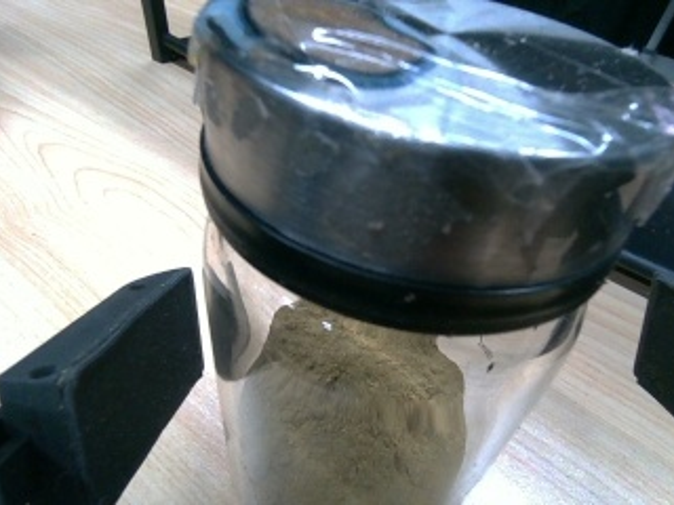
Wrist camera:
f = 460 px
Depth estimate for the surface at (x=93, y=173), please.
Roughly 9.7 in.
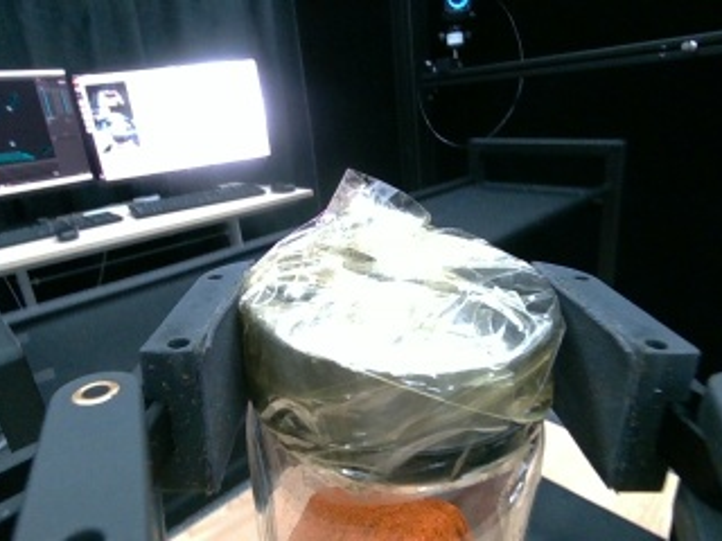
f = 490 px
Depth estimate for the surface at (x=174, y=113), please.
Roughly 64.1 in.
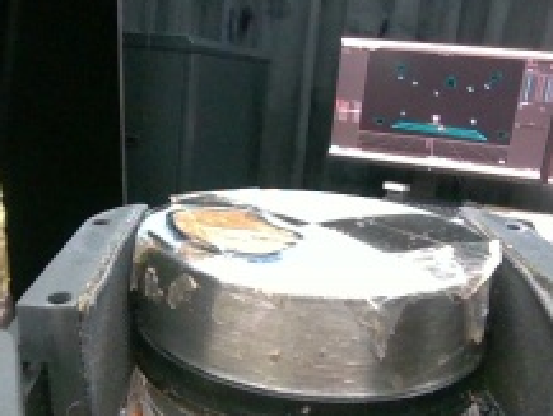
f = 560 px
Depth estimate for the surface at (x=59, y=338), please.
Roughly 2.7 in.
